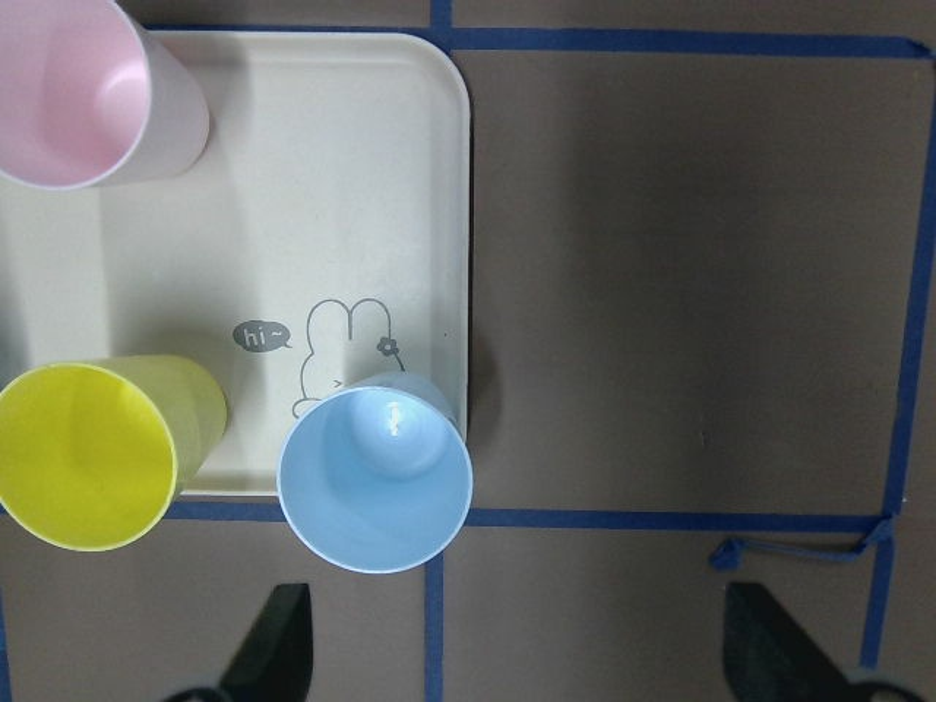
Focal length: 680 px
<question>Does the ray from the fingers go within 5cm of the blue cup? Format: JSON</question>
<answer>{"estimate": false}</answer>
